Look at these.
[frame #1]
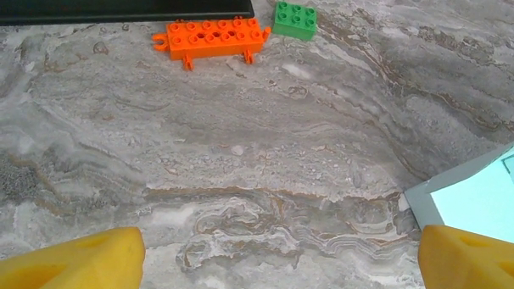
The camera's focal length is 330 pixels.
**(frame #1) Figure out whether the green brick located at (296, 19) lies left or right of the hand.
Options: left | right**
right

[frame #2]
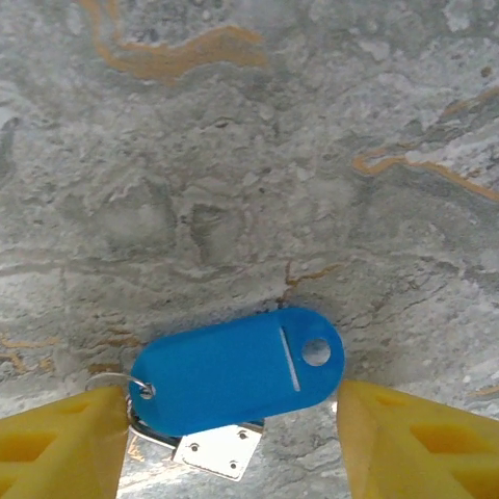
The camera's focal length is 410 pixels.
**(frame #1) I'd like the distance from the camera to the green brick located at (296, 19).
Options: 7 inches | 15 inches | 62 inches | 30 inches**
15 inches

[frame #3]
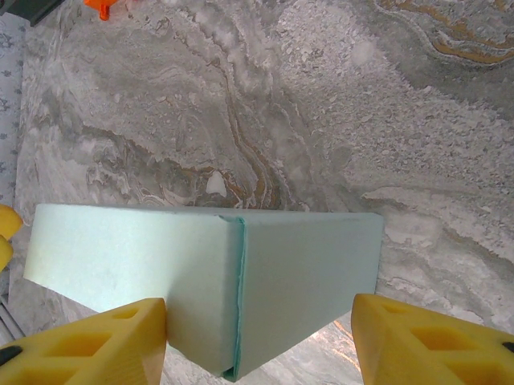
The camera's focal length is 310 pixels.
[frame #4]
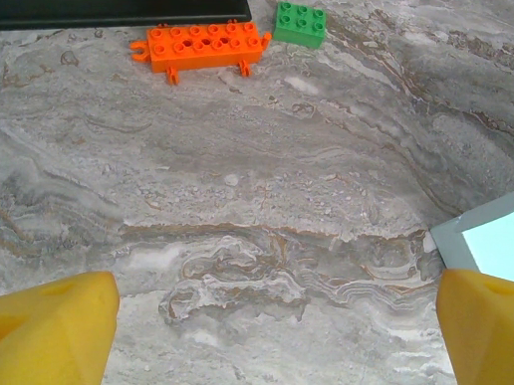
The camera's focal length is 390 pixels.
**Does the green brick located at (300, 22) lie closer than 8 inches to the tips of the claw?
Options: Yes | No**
No

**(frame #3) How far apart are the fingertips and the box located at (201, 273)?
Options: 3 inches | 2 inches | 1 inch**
1 inch

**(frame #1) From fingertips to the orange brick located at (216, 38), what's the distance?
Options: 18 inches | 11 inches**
11 inches

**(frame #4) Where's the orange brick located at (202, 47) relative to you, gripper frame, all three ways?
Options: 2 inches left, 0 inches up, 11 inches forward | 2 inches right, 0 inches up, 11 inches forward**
2 inches left, 0 inches up, 11 inches forward

